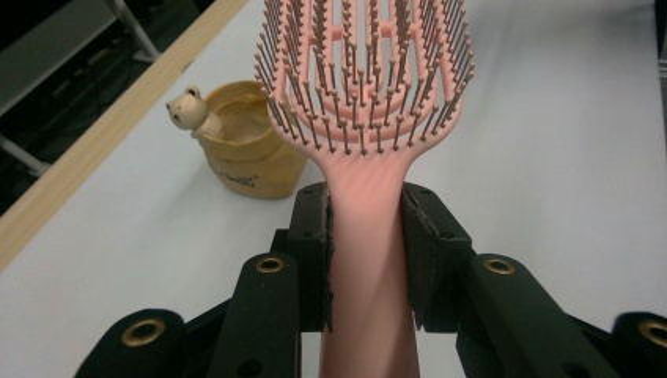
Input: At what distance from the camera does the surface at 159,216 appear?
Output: 318 mm
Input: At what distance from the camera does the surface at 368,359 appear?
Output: 84 mm
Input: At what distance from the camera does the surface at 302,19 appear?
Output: 100 mm
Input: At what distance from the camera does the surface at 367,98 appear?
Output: 93 mm
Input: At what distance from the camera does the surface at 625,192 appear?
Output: 256 mm
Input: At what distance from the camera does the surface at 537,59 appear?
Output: 345 mm
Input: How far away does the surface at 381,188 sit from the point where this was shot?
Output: 93 mm
